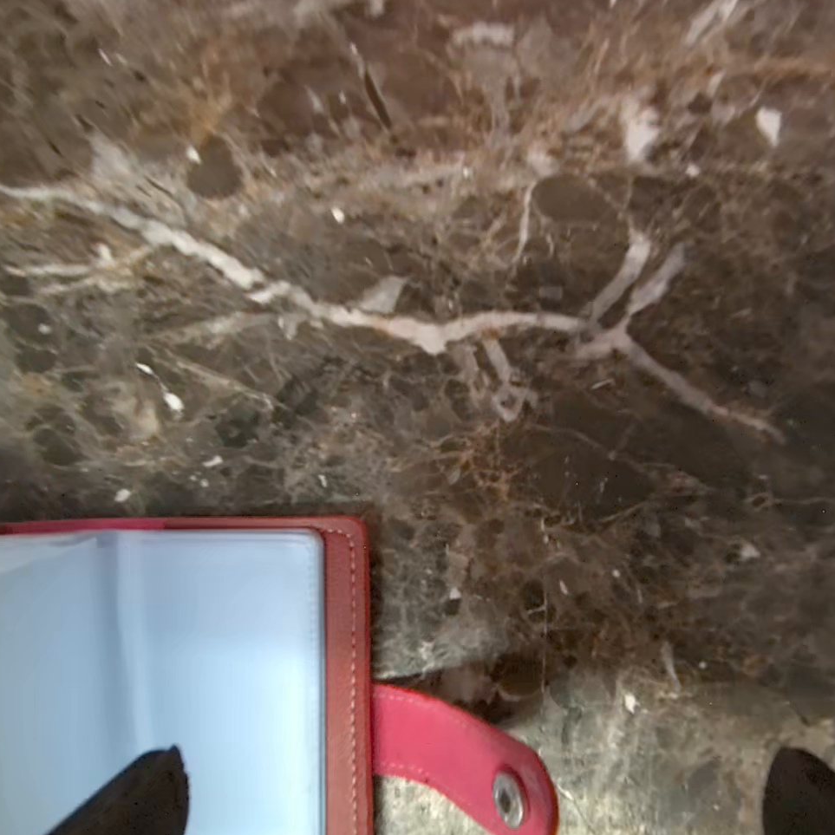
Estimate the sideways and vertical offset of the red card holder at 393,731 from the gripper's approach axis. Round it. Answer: 2cm to the left and 4cm down
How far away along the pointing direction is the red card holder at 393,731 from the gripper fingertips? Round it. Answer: approximately 4cm
